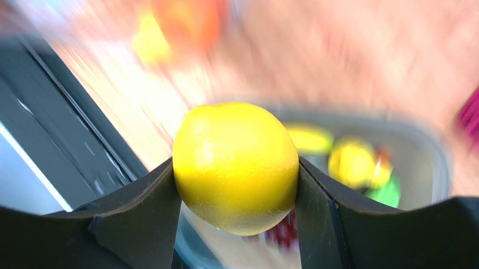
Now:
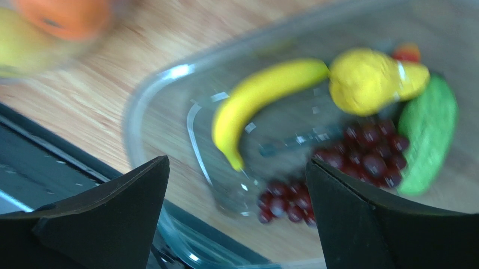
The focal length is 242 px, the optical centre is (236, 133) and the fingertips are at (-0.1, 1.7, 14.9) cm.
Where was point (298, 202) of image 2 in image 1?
[281, 232]
